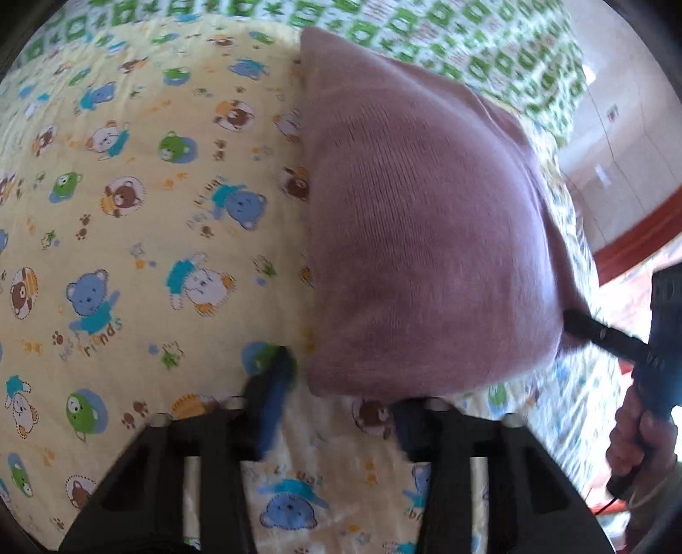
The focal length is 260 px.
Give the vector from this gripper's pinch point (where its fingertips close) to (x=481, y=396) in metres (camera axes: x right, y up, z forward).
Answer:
(0.098, -0.040, 0.016)

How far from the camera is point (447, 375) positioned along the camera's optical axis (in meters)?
0.085

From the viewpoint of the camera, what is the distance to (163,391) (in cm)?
8.9

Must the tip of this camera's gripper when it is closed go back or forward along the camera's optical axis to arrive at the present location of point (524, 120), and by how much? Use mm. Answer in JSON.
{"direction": "forward", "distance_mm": 213}

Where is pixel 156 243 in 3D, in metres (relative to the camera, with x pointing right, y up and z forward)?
(-0.086, 0.020, 0.103)

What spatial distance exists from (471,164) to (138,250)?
15.7 centimetres

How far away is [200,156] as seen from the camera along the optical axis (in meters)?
0.119

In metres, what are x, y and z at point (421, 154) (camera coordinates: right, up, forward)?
(0.033, 0.051, 0.089)

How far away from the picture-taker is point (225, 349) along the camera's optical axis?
105 mm

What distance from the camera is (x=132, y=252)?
0.097 meters

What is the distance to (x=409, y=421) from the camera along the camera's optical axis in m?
0.077

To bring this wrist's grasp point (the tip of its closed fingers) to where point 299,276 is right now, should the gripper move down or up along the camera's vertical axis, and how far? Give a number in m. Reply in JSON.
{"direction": "up", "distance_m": 0.039}

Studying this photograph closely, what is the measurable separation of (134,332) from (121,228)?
5.3cm

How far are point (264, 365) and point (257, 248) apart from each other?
55 millimetres

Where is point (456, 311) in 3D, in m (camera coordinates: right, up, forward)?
(0.041, -0.009, 0.084)

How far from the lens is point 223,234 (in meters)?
0.116

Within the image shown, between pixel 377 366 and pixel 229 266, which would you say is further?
pixel 229 266

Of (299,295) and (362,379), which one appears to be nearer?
(362,379)

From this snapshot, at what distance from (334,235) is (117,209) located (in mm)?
115

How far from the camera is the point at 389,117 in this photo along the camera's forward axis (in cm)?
9.1

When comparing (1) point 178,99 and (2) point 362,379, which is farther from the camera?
(1) point 178,99

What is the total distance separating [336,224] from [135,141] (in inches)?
5.41

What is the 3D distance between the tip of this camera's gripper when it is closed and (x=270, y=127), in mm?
138

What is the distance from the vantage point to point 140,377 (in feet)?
0.285

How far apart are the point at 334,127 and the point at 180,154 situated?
8.8 cm
